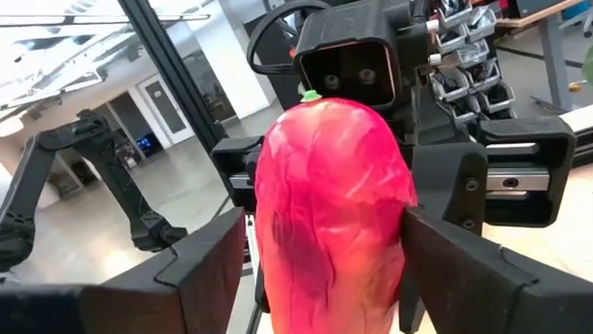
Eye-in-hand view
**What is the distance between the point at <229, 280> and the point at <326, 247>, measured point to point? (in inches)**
The vector from the point at <229, 280> to the point at <326, 247> has a length of 1.2in.

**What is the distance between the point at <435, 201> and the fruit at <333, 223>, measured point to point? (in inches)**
The vector from the point at <435, 201> to the fruit at <333, 223> has a length of 2.6in.

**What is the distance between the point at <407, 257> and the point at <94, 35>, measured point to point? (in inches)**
The vector from the point at <407, 257> to the point at <94, 35> has a length of 224.1in.

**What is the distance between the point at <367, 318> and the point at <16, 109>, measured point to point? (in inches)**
The vector from the point at <367, 318> to the point at <16, 109> has a length of 228.5in.

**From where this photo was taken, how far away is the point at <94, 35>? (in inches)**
From the viewpoint of this photo, the point at <94, 35> is 178.8in away.

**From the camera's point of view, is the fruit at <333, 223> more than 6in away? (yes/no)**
No.

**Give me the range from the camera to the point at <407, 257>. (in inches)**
The distance from the camera to the point at <407, 257> is 3.9in.

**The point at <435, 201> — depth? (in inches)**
The point at <435, 201> lies at roughly 5.5in from the camera.

